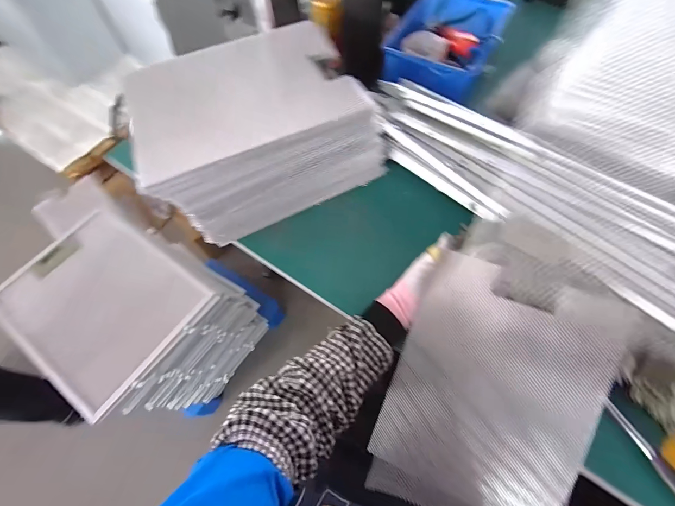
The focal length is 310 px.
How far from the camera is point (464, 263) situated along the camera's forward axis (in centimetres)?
42.5

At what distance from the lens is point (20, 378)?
1317 mm

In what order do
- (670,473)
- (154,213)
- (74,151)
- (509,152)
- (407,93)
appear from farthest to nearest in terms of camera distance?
(74,151), (154,213), (407,93), (509,152), (670,473)

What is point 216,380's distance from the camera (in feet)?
2.790

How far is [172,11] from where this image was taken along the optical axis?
59.69 inches

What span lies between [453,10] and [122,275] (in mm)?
920

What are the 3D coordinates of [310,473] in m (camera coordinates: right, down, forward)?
(-0.028, 0.230, 0.319)

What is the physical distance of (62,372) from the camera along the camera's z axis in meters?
0.486

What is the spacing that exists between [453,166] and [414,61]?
272 mm

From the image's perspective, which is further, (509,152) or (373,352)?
(509,152)

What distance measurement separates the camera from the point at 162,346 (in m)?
0.530

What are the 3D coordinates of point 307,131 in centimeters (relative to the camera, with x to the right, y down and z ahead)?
(-4.2, -16.9, 42.7)

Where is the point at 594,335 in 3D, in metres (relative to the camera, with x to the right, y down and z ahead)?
(0.336, 0.108, 0.399)

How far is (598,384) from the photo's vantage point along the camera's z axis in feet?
1.305

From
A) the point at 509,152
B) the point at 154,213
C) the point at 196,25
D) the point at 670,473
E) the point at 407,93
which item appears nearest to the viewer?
the point at 670,473

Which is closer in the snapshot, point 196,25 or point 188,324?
point 188,324

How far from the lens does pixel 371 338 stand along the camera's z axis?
0.411 m

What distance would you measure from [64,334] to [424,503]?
0.631m

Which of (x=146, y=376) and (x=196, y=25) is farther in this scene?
(x=196, y=25)

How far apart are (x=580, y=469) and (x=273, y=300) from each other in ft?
3.357

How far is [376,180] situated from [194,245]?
1.050m

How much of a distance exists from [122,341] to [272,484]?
0.433m

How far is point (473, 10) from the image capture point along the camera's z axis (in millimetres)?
706
